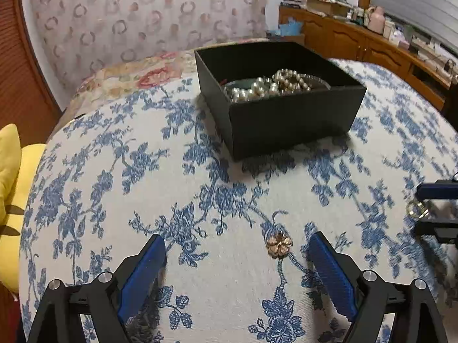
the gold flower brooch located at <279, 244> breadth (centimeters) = 2
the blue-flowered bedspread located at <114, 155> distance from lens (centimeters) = 17
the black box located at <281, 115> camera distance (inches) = 5
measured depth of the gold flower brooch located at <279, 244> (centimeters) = 12
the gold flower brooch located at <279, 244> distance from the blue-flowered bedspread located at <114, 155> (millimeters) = 173
